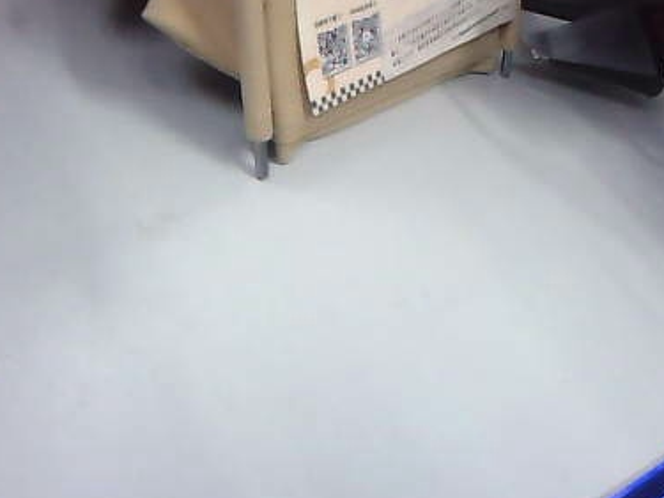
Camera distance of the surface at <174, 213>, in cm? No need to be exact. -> 29 centimeters.
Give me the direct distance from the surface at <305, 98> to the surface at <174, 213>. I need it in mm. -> 72 millimeters.
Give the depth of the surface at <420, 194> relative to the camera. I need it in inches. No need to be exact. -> 13 inches.
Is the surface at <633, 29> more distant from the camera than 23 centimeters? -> Yes.
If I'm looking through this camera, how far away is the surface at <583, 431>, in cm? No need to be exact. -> 28 centimeters.
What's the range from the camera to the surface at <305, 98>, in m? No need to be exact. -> 0.32 meters.
